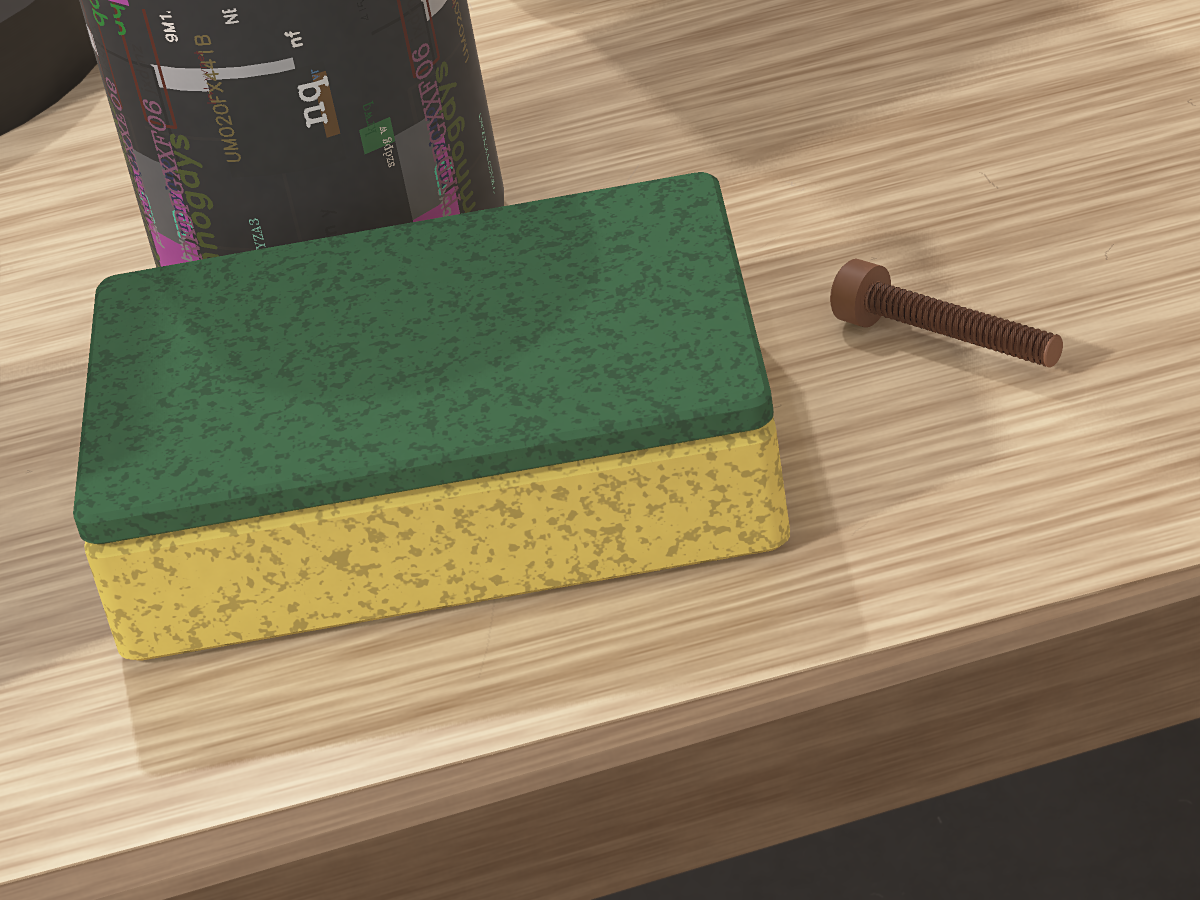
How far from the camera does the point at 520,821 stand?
0.424 metres

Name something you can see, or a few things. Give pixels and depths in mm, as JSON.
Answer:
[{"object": "bolt", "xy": [878, 298], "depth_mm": 495}]

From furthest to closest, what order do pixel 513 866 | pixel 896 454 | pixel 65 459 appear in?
pixel 65 459
pixel 896 454
pixel 513 866

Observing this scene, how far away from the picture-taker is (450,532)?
1.456 feet

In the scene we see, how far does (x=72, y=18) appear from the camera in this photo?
0.617 metres

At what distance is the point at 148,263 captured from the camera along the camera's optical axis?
0.556 metres

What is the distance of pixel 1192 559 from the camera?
43.7 centimetres

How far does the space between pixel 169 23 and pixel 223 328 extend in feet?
0.182

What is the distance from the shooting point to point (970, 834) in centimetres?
139.4

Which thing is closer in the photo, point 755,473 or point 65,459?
point 755,473

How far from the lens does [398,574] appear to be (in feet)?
1.469

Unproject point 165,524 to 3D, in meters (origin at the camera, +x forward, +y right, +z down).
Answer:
(0.438, -0.068, 0.012)

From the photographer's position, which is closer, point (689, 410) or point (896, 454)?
point (689, 410)

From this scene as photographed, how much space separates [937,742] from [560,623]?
0.063 metres

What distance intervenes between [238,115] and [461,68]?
4.5cm

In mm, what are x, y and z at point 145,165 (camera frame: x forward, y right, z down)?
(513, -83, -52)

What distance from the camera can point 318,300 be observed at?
47.7cm

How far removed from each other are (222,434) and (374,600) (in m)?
0.036
